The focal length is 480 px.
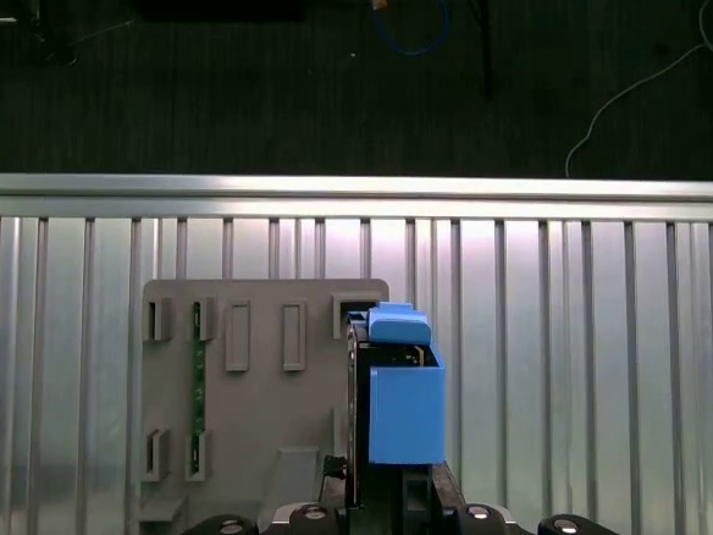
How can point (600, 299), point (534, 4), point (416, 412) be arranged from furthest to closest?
point (534, 4), point (600, 299), point (416, 412)

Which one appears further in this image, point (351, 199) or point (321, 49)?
point (321, 49)

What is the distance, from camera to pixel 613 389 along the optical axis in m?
0.424

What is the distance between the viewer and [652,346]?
42.8 centimetres

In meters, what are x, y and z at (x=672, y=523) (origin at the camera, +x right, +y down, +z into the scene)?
(0.279, 0.226, 0.420)

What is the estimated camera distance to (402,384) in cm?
12.1

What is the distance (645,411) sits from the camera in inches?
16.71

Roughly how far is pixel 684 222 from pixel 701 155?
42.52 inches

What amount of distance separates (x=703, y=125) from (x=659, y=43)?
0.251m

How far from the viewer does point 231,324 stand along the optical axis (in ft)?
1.306

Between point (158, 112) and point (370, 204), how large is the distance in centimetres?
100.3

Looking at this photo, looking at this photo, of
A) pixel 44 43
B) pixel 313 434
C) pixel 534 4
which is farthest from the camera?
pixel 534 4

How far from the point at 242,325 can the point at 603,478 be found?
34.2cm

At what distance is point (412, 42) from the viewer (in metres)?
1.256

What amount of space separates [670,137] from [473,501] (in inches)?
49.72

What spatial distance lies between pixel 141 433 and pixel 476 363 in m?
0.285

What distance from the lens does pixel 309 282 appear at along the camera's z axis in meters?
0.410

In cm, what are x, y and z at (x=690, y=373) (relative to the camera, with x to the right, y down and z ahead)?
(30.1, 9.5, 42.9)

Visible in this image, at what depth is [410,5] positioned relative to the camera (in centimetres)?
126.2

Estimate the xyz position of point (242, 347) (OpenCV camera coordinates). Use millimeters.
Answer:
(-94, 66, 398)

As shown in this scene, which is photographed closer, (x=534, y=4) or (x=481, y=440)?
(x=481, y=440)

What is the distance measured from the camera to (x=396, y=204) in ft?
1.398
